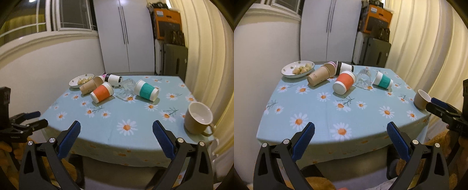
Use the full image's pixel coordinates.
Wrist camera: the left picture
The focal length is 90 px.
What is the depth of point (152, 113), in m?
0.306
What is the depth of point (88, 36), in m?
1.182
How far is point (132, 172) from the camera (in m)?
0.444
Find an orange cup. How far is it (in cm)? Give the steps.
Location: (101, 94)
Edge pixels: (92, 99), (111, 86)
Size in pixels = √((111 − 92)² + (99 − 86)²) = 23 px
Physical size ≈ 10.2 cm
Distance from the camera = focal length × physical size ÷ size in pixels = 90 × 10.2 ÷ 23 = 39.9 cm
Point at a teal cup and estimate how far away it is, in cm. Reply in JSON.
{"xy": [147, 90], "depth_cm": 34.4}
